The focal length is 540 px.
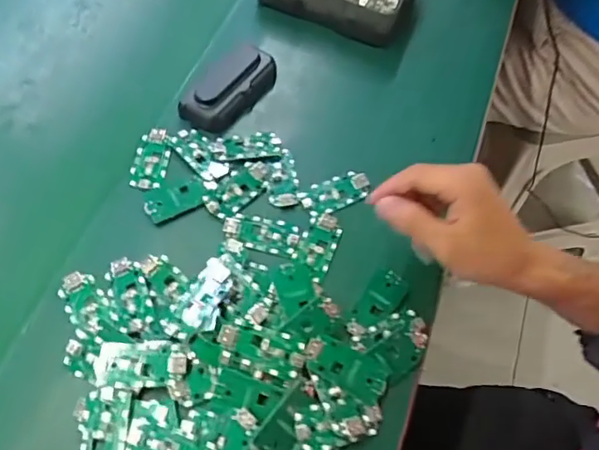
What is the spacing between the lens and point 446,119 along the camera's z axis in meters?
0.709

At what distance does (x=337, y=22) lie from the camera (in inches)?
23.10

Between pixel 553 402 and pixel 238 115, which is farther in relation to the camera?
pixel 553 402

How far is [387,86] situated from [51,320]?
0.451 m

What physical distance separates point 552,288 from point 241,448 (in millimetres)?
252

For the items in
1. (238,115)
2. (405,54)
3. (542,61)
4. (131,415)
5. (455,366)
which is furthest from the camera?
(455,366)

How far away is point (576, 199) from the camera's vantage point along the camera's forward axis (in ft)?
4.524

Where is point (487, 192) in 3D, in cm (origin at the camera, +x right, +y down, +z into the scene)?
(13.3, -2.3, 38.1)

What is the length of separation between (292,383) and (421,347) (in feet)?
0.343

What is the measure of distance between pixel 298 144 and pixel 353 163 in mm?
89

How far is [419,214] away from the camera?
0.393 meters

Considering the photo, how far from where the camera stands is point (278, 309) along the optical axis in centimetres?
42.8

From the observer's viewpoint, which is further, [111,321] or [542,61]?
[542,61]

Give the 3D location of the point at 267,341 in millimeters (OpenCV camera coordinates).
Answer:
(-24, 87, 402)

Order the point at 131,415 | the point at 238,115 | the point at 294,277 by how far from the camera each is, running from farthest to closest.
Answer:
the point at 238,115, the point at 294,277, the point at 131,415

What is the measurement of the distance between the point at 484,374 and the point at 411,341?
2.978ft

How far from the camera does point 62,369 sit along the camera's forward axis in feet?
1.319

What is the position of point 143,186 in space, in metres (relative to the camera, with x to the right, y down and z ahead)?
(-0.139, -0.035, 0.481)

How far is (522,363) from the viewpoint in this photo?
1.161 metres

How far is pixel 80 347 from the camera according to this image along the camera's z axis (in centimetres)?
40.2

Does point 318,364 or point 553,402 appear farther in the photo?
point 553,402

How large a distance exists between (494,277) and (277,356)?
0.170 m

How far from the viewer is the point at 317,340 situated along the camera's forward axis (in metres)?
0.407
